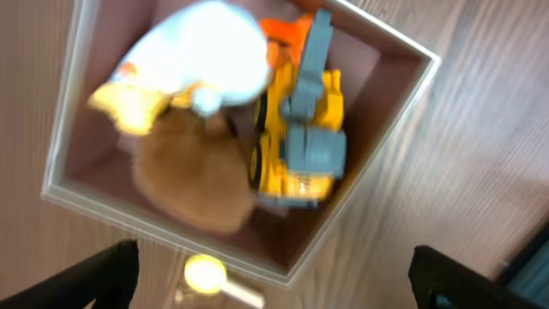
Tell me the distance from the viewpoint to the brown plush. (Unit: mm) ~209 mm.
How far to the side of the end effector does the brown plush lie in mm? Left by 63 mm.
